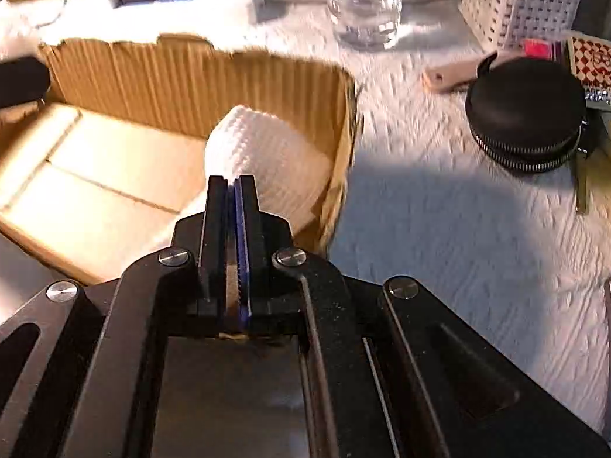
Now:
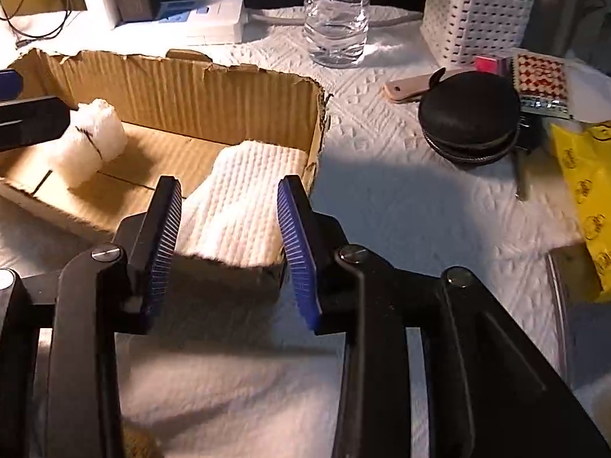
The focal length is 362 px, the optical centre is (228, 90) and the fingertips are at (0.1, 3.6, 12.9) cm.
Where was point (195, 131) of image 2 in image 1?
[197, 128]
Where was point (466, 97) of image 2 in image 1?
[520, 88]
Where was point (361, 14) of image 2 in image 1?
out of view
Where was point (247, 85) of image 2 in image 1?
[256, 73]
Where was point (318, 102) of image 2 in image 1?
[347, 94]
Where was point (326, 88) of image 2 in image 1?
[355, 76]
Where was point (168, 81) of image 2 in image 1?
[161, 70]
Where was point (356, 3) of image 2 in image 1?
out of view
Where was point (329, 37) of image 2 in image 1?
[357, 15]
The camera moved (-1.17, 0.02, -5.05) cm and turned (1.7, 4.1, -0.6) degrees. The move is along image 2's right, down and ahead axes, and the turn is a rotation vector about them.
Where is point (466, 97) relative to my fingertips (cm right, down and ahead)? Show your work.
Same point in image 1: (520, 88)
Lens distortion: too large to triangulate
Depth: about 22.3 cm
Right of the camera: about 17.4 cm
Down from the camera: about 0.6 cm
Offset = (right, down, depth) - fingertips = (17.4, 0.6, 22.3) - (0.1, 3.6, 12.9) = (17.3, -3.0, 9.4) cm
Between the fingers? no
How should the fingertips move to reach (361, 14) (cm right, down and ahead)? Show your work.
Same point in image 1: out of view, so can't triangulate
Depth: about 31.2 cm
Right of the camera: about 12.2 cm
Down from the camera: about -6.9 cm
Offset = (right, down, depth) - fingertips = (12.2, -6.9, 31.2) - (0.1, 3.6, 12.9) = (12.1, -10.5, 18.3) cm
Between the fingers? no
